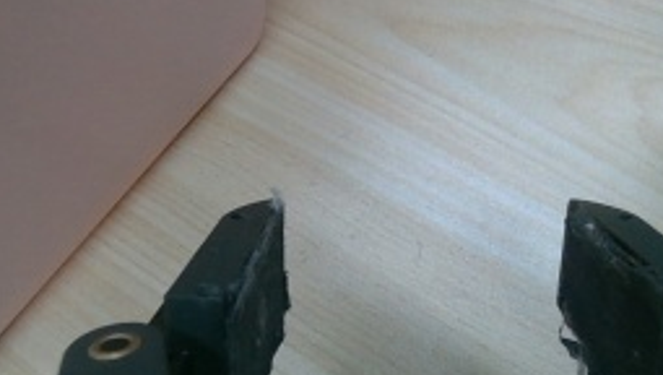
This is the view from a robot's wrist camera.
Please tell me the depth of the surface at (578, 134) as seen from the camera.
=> 5.9 in
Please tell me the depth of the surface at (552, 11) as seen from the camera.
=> 6.7 in
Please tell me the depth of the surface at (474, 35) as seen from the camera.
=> 6.7 in
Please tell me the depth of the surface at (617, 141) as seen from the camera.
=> 5.8 in
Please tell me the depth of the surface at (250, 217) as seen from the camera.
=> 3.6 in
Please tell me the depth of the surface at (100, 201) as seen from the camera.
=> 5.7 in
